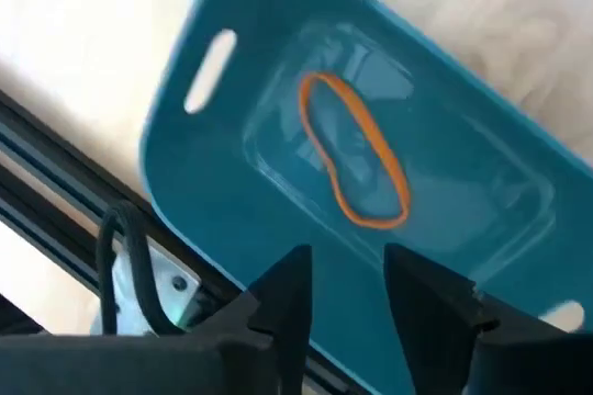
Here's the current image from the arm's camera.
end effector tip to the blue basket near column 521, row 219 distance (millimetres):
88
